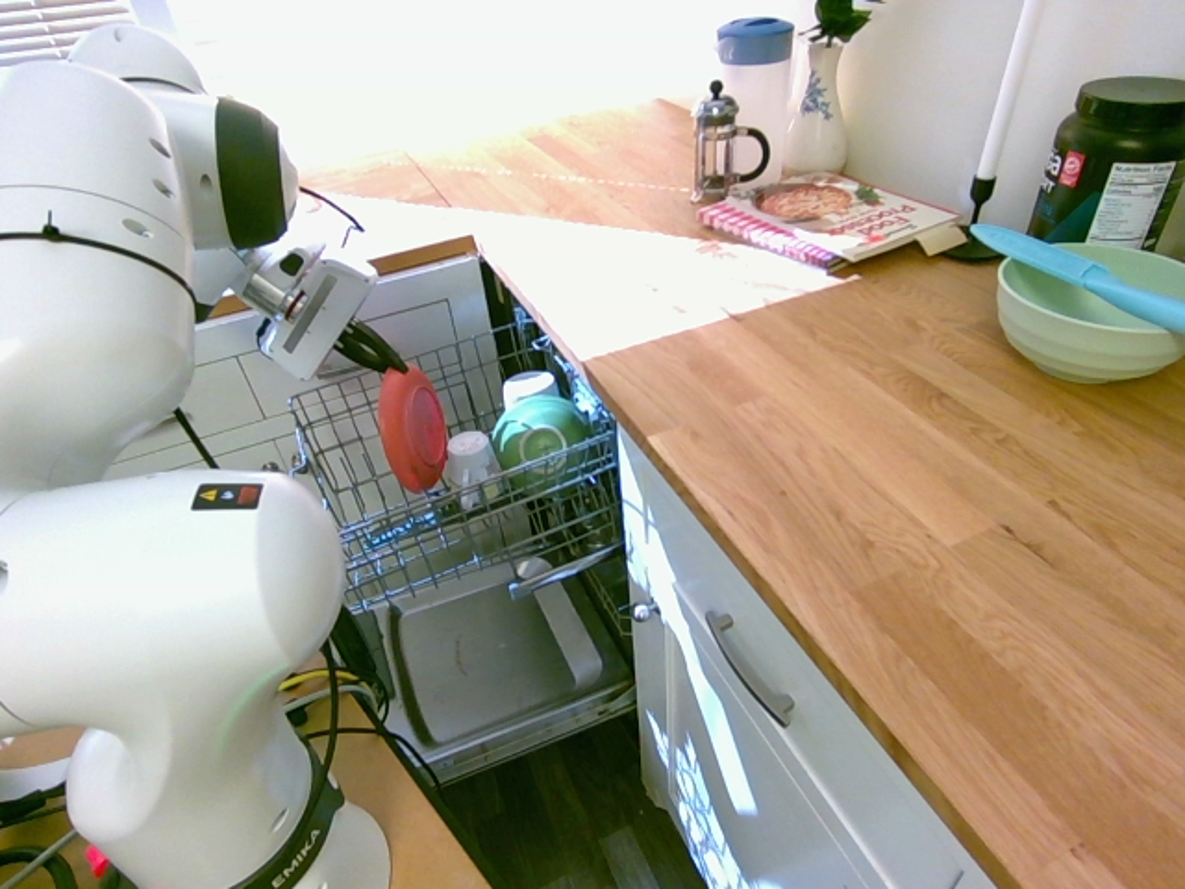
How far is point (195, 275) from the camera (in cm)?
82.7
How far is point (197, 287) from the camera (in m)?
0.83
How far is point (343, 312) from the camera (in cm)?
96.6
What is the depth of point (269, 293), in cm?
93.5
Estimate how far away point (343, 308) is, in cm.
96.4
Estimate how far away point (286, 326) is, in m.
0.98
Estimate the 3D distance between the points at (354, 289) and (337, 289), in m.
0.02
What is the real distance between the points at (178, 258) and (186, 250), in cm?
1.2
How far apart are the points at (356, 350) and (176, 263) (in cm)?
24.7
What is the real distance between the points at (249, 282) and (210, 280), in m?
0.10
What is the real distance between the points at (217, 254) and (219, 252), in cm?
0.3
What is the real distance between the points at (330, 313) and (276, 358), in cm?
11.4
